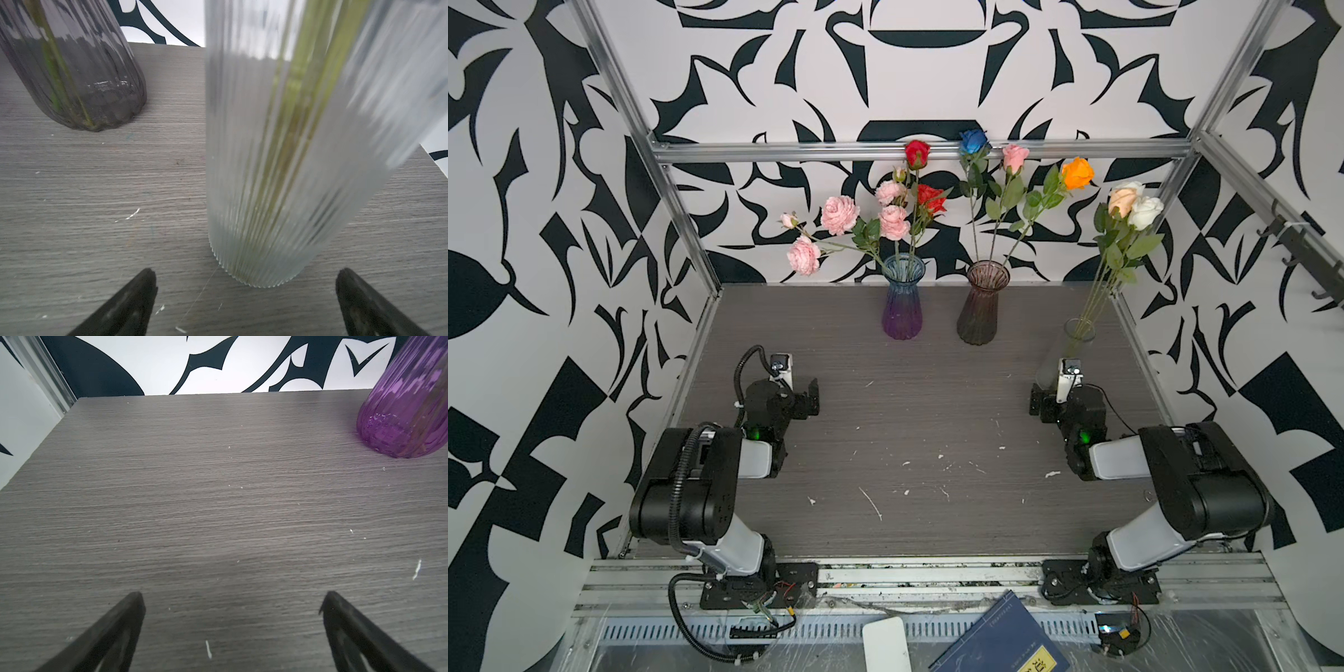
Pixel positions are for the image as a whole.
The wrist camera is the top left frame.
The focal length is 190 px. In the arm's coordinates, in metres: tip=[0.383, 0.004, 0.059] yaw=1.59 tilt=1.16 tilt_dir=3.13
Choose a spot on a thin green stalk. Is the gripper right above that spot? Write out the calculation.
Thin green stalk: at (53, 67)
Spot straight below the gripper: (243, 294)
Gap right in the image ~ -0.161 m
Gap up in the image ~ 0.141 m
Image right, in the arm's axes = (cos(yaw), sin(yaw)) = (cos(1.59), sin(1.59)) = (-0.019, 1.000)
Image up, in the arm's axes = (-sin(yaw), cos(yaw)) = (-1.000, -0.019)
Move = gap right * image right + gap up * image up = -0.161 * (-0.019, 1.000) + 0.141 * (-1.000, -0.019) = (-0.138, -0.164) m
Target = tip + move = (0.383, 0.004) + (-0.138, -0.164) = (0.245, -0.160) m
Distance to move = sqrt((-0.138)**2 + (-0.164)**2) = 0.214 m
Lined up (within 0.02 m)? 0.214 >= 0.02, so no
